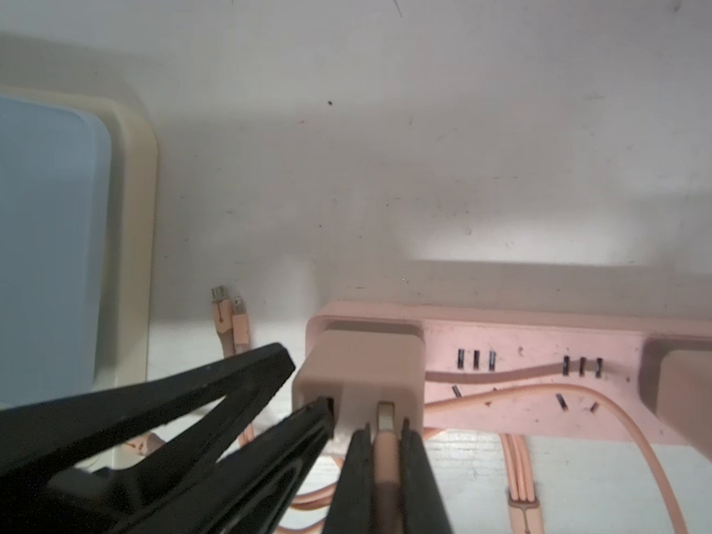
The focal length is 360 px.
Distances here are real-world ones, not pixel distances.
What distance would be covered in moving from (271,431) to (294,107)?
0.131 m

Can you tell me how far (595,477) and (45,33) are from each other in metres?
0.336

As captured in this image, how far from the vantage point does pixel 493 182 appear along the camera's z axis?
0.160m

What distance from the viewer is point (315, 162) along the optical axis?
17.2cm

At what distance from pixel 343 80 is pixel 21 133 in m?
0.132

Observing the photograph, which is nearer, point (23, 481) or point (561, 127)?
point (23, 481)

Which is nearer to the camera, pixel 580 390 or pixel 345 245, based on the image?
pixel 580 390

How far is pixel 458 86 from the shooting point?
0.157 meters

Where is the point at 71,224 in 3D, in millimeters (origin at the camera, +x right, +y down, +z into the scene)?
(-116, -17, 159)

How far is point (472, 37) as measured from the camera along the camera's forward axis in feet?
0.501

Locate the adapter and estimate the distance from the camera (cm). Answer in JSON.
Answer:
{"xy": [362, 367], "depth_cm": 11.3}

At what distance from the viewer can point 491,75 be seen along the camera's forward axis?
15.4 centimetres

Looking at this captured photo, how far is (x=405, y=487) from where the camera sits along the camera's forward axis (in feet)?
0.248

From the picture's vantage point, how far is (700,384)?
10.8cm

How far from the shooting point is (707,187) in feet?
0.480

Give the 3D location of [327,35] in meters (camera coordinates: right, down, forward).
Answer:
(-0.012, -0.099, 0.162)

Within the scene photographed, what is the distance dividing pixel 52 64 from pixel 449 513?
288mm

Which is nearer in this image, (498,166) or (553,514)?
(498,166)
